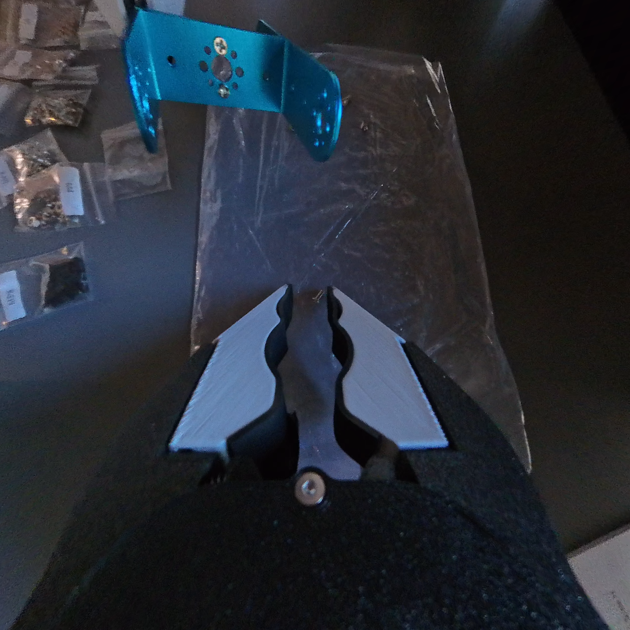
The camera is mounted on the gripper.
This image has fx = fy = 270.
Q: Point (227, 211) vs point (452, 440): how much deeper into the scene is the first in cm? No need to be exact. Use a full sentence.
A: Point (227, 211) sits deeper in the scene than point (452, 440), by 11 cm.
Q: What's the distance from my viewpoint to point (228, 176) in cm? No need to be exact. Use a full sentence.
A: Point (228, 176) sits 18 cm from the camera.
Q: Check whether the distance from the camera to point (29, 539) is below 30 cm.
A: Yes
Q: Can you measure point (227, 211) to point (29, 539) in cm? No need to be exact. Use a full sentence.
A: The vector from point (227, 211) to point (29, 539) has a length of 20 cm.
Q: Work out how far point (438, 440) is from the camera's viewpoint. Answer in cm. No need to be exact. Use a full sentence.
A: The camera's distance to point (438, 440) comes out to 6 cm.
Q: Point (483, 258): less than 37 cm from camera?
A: Yes
